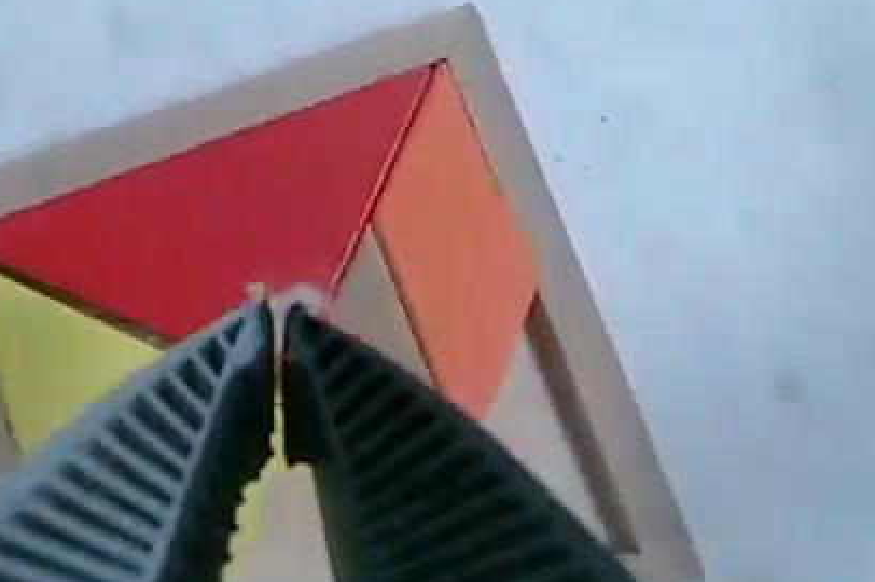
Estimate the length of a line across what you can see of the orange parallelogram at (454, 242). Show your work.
Real size ≈ 2.5 cm
Endpoints: (391, 271), (511, 218)
Size in pixels = √((511 − 391)² + (271 − 218)²) = 131 px
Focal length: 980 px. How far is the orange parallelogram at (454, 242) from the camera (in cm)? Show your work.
Depth = focal length × real size ÷ size in pixels = 980 × 2.5 ÷ 131 = 18.7 cm
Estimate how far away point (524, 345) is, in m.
0.180
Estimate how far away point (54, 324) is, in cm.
16.8
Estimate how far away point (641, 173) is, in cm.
18.8
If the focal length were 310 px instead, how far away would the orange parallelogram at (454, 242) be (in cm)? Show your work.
Depth = focal length × real size ÷ size in pixels = 310 × 2.5 ÷ 131 = 5.9 cm
